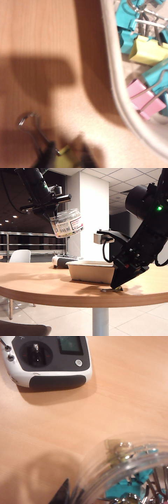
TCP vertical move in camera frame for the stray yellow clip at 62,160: Down
